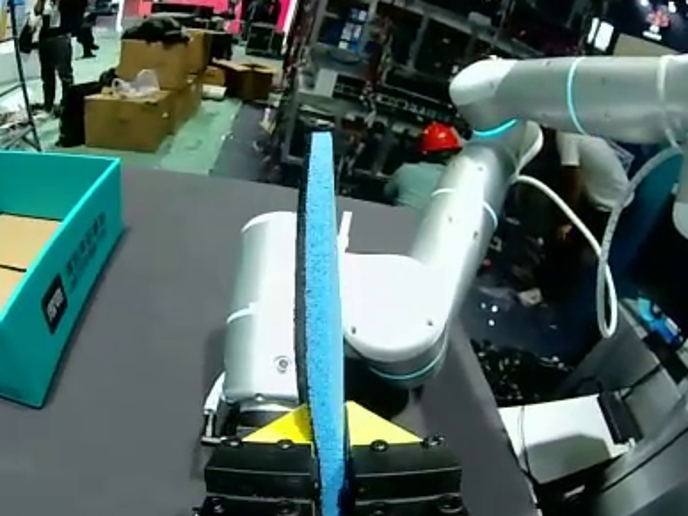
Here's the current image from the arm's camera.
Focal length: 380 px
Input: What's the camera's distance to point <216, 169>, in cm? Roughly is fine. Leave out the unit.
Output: 238
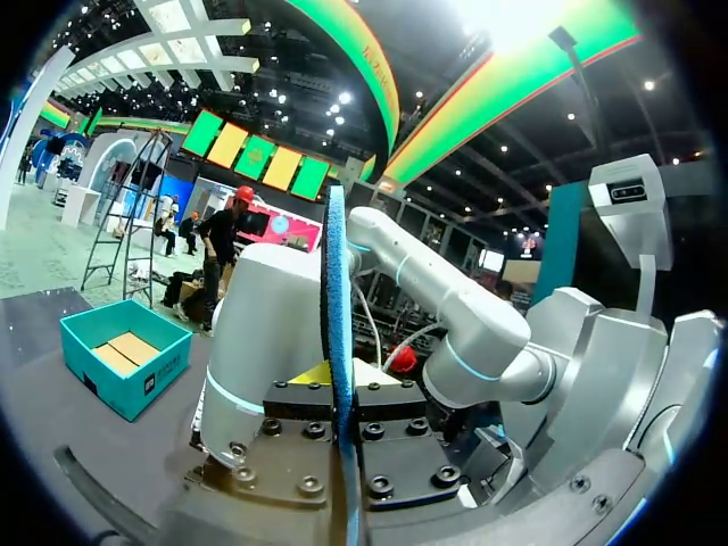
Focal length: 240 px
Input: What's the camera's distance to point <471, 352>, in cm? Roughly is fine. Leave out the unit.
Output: 30
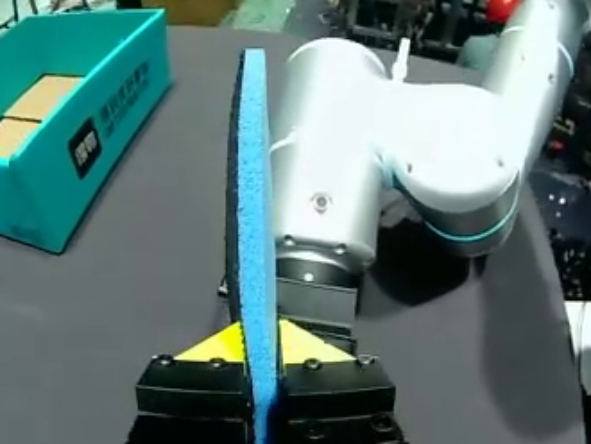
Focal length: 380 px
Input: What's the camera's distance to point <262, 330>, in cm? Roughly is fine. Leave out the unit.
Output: 10
